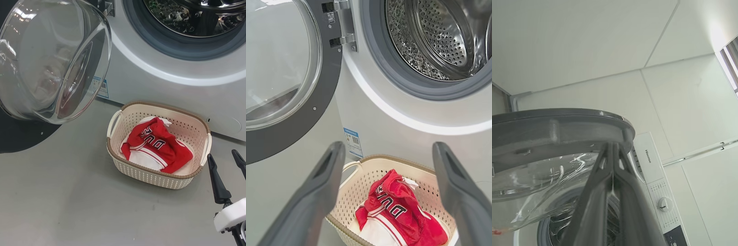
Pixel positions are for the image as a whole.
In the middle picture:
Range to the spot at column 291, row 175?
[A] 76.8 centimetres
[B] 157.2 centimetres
[A] 76.8 centimetres
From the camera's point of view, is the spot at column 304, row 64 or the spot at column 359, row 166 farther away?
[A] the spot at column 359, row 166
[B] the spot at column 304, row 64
[A] the spot at column 359, row 166
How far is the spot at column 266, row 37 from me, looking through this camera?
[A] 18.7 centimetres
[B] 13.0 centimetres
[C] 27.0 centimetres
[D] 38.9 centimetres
[D] 38.9 centimetres
